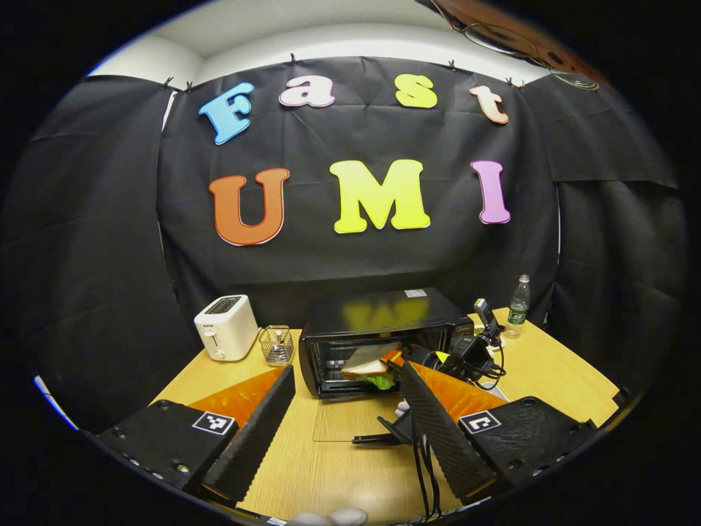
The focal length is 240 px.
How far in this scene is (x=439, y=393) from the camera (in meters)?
0.097

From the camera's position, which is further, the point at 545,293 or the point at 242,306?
the point at 545,293

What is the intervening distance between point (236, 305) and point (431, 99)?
112.6 centimetres

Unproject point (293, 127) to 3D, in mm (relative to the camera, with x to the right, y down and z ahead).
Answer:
(-206, -564, 700)

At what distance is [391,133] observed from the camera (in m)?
0.735

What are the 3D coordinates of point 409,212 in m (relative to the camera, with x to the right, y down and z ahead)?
(0.203, -0.200, 0.771)

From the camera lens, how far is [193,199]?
0.695 meters

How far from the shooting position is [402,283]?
790 millimetres

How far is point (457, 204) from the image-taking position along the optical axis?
0.761 meters

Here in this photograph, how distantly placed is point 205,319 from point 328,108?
0.898 m

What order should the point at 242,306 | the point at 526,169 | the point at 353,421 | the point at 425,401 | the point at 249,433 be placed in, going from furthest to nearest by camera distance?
the point at 526,169, the point at 242,306, the point at 353,421, the point at 425,401, the point at 249,433

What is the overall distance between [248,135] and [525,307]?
1.121 m

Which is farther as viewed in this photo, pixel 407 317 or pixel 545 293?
pixel 545 293

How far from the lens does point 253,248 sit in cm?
74.8

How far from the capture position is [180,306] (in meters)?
0.748

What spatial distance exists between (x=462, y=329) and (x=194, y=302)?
924 millimetres

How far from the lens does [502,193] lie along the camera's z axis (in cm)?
74.2
